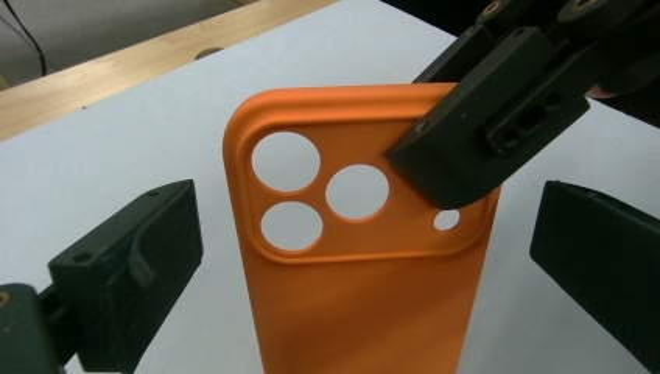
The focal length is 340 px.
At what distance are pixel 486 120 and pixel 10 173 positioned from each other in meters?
0.328

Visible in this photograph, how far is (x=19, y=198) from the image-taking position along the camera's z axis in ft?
0.783

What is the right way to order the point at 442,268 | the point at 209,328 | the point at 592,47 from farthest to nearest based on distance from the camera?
the point at 209,328 > the point at 442,268 > the point at 592,47

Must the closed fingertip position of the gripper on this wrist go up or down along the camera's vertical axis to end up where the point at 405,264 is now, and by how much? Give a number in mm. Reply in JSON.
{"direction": "down", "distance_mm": 18}

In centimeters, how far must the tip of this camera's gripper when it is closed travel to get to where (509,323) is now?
17.1

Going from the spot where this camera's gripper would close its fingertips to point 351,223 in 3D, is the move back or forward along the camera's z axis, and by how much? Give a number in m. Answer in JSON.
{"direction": "back", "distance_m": 0.024}

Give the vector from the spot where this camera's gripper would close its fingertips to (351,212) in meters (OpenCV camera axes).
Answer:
(0.006, 0.017, 0.146)

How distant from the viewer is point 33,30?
154.8 centimetres

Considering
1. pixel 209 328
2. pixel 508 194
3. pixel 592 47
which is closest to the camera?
pixel 592 47

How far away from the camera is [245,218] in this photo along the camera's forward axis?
0.251 feet

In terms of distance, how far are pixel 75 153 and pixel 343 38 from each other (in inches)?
12.15

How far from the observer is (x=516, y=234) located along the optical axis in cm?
25.7

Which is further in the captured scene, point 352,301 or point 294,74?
point 294,74

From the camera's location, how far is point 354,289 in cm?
8.8

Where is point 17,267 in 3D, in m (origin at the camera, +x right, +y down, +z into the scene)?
(-0.194, 0.050, 0.208)

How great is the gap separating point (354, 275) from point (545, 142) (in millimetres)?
52

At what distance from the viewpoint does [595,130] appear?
0.345 metres

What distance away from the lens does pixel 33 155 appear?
264 millimetres

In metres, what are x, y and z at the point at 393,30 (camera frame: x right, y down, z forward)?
(0.082, -0.204, 0.439)

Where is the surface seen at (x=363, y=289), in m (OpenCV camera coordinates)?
(0.009, 0.027, 0.088)

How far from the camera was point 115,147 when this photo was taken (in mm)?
276

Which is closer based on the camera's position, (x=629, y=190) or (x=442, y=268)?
(x=442, y=268)

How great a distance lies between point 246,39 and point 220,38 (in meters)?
0.058

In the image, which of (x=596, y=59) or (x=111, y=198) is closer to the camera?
(x=596, y=59)

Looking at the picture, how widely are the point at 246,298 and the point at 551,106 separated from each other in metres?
0.194

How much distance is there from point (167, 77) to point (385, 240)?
336 millimetres

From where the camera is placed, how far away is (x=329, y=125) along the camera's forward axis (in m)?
0.080
